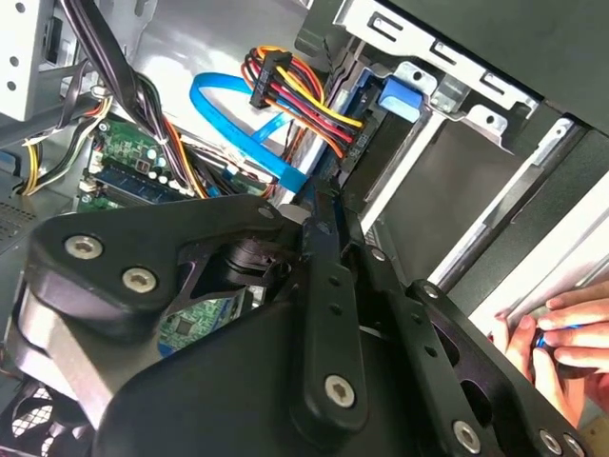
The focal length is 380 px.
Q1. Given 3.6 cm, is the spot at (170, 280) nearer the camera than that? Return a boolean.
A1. False

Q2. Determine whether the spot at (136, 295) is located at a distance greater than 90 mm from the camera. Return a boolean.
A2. False

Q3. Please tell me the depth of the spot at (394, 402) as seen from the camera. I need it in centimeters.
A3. Approximately 7.4 cm.

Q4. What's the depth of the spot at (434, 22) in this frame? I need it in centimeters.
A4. Approximately 12.5 cm.

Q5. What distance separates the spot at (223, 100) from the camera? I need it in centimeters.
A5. Approximately 30.8 cm.

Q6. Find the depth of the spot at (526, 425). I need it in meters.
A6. Approximately 0.079 m.

